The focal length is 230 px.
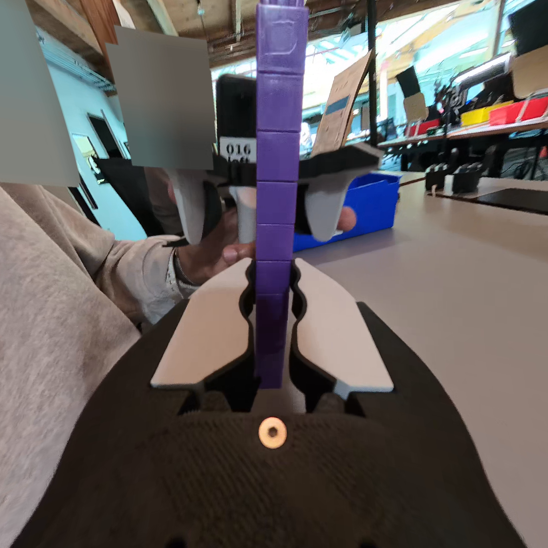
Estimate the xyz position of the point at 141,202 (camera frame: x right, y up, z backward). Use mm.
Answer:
(-646, 349, -1118)

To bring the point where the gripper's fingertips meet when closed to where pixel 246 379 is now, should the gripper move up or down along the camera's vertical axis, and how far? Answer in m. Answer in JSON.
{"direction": "down", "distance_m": 0.041}

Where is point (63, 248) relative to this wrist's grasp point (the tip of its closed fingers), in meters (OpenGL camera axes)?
(-0.239, 0.022, -0.116)

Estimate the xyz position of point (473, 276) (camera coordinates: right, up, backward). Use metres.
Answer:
(0.259, -0.004, -0.297)

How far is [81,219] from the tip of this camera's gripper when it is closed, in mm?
313

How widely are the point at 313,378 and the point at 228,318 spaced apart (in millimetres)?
36

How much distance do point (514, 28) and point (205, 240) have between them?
220.1cm

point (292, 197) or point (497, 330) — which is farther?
point (497, 330)

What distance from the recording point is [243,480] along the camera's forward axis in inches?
1.71

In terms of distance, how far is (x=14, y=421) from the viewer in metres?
0.155

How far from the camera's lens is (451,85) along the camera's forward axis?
1703 mm

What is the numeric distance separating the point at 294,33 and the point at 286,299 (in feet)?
0.366

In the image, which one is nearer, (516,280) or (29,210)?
(29,210)

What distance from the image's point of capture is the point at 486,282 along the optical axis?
0.282 meters

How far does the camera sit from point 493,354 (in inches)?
7.96

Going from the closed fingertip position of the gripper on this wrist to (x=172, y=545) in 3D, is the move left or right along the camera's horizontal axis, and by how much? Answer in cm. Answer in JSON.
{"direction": "left", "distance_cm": 1.6}

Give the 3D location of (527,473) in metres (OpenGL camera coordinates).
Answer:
(0.149, -0.118, -0.136)

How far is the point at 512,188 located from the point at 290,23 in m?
0.706

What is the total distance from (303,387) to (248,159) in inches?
8.78

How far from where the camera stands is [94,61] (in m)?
4.339

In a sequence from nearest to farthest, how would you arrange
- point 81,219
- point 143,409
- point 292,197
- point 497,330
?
point 143,409
point 292,197
point 497,330
point 81,219

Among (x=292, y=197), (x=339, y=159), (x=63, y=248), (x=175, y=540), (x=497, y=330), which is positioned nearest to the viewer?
(x=175, y=540)

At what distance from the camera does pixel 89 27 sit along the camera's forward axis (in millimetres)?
3600

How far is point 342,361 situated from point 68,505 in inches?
2.66

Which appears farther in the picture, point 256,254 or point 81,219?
point 81,219

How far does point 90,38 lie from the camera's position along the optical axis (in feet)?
11.823

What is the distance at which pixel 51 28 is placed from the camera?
342.3cm
